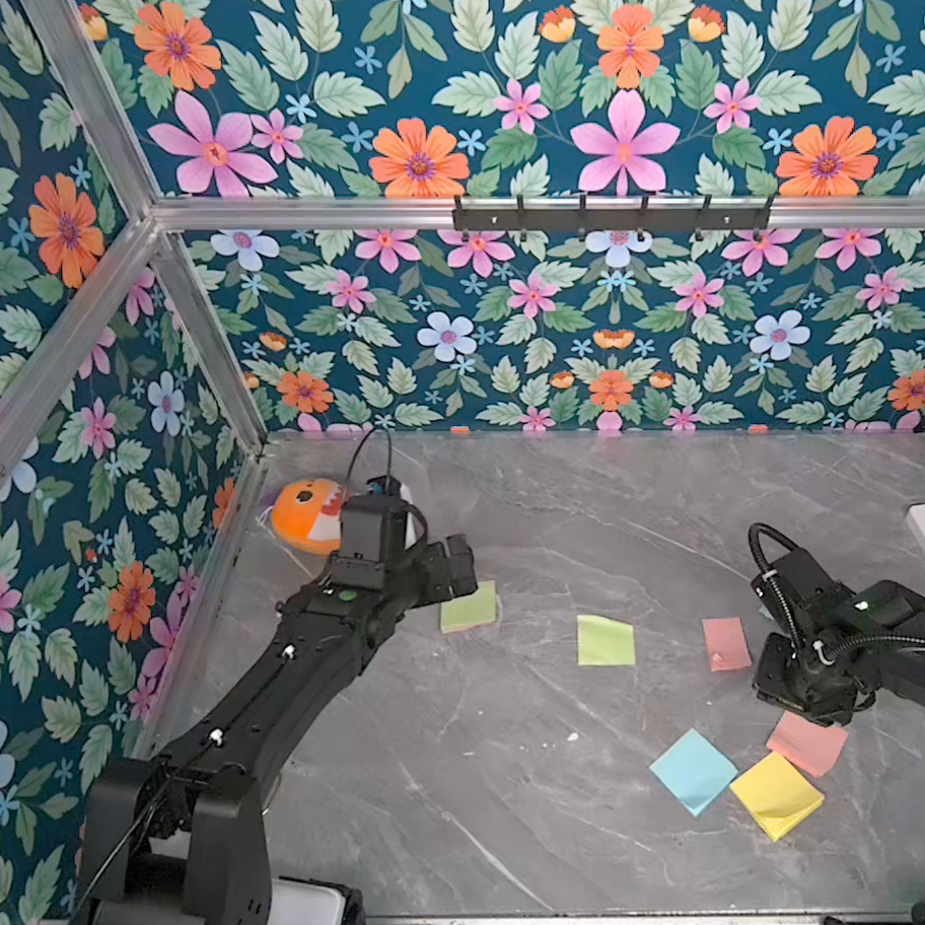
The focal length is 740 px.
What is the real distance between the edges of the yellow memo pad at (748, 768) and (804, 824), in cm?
8.3
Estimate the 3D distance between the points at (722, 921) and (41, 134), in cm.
110.4
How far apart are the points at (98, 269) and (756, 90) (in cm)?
78.6
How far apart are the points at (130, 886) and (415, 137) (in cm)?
80.5
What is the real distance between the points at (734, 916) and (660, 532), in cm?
50.6
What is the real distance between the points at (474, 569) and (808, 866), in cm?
49.1
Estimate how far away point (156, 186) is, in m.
0.935
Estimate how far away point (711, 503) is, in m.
1.146
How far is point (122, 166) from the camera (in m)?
0.886
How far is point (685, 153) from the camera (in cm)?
90.5
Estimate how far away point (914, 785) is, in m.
0.874
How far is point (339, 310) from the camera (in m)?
1.079
